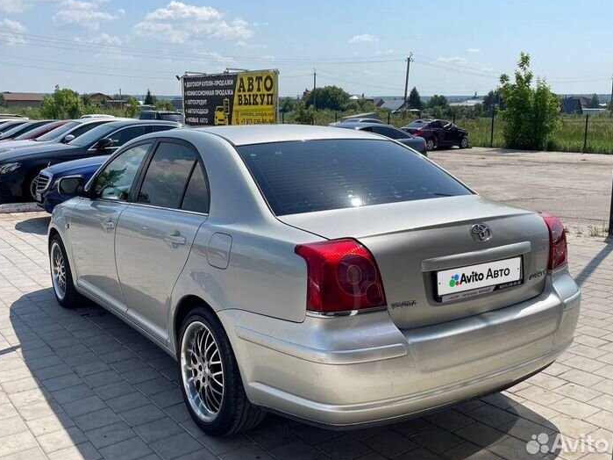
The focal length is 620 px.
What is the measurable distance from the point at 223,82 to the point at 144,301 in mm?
11492

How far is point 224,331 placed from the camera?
3290 millimetres

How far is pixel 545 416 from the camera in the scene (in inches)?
146

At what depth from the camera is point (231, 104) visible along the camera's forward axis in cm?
1479

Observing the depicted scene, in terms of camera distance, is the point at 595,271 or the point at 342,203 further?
the point at 595,271

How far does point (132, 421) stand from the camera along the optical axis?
146 inches

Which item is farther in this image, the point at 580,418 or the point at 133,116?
the point at 133,116

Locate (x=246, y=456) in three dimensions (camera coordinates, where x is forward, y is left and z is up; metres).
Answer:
(3.33, 0.32, -1.20)

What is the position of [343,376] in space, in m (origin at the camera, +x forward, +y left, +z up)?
(2.69, -0.16, -0.63)

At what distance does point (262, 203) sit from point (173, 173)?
1.11m

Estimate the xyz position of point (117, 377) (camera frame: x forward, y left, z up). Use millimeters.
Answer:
(4374, 1327, -1029)

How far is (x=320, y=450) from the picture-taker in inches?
133

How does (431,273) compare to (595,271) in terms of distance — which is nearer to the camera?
(431,273)

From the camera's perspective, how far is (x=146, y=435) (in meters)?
3.55

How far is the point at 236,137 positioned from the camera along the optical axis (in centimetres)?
392

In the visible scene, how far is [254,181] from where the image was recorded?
11.2ft

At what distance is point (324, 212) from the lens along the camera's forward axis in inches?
126

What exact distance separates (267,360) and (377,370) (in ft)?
1.80

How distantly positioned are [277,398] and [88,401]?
1.65 m

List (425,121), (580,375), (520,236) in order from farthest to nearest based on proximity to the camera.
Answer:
(425,121)
(580,375)
(520,236)

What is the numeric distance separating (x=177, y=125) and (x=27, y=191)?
3180 mm

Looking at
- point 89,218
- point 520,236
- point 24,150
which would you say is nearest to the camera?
point 520,236

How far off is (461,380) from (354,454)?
777 mm
